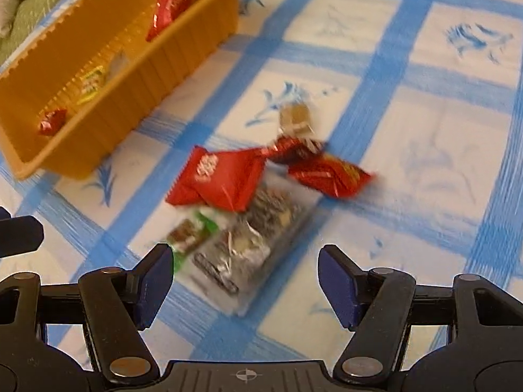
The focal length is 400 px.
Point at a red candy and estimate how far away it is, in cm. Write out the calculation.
Position in the image: (221, 180)
Edge pixels: (212, 206), (218, 152)
Apparent span = √((218 − 212)² + (206 − 152)²) = 54 px
Actual span ≈ 3.6 cm
Depth = focal length × actual span / apparent span = 400 × 3.6 / 54 = 26.7 cm
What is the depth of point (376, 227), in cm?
21.8
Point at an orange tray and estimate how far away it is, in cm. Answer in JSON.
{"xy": [113, 17], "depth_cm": 44.3}
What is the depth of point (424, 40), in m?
0.289
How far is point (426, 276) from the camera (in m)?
0.191
